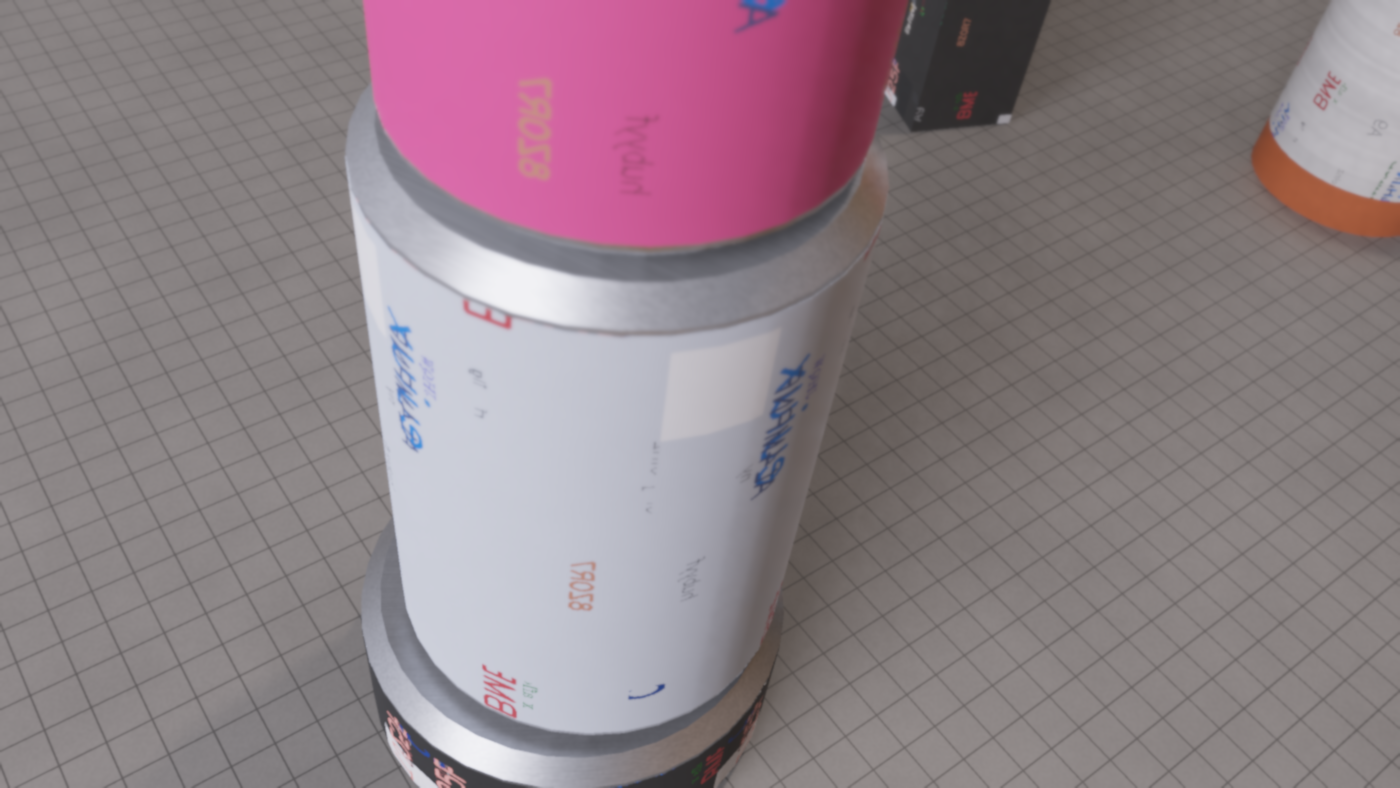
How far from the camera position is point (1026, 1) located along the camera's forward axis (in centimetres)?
39.4

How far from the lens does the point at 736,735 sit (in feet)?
0.78

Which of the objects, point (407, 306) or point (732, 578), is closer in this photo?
point (407, 306)

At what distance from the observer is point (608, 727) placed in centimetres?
21.7

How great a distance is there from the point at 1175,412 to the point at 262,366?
0.25 m

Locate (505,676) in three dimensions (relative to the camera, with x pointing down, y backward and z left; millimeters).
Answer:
(48, -208, 33)

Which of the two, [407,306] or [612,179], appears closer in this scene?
[612,179]

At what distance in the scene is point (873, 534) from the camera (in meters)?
0.30

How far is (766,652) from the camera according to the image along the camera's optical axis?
0.788ft

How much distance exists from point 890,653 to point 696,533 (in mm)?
119

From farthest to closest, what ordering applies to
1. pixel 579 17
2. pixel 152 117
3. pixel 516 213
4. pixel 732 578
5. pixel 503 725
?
pixel 152 117 → pixel 503 725 → pixel 732 578 → pixel 516 213 → pixel 579 17

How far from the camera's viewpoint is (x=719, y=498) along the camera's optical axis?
174 mm

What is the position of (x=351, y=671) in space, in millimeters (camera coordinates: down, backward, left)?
(60, -264, 75)

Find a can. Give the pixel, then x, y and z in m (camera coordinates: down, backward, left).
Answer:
(597, 439), at (0.006, -0.158, 0.013)

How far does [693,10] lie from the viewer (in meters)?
0.12

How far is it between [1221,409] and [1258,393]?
0.01m

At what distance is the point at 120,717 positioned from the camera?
0.826ft
